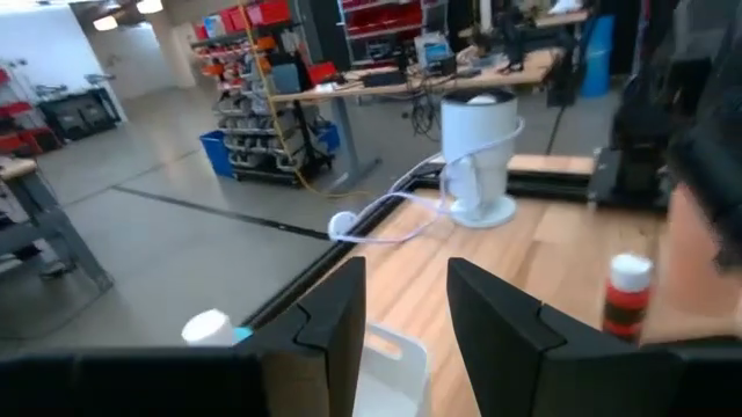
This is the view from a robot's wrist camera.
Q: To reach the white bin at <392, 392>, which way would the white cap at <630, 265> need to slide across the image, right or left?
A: left
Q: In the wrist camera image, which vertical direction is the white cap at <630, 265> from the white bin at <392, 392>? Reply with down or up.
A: up
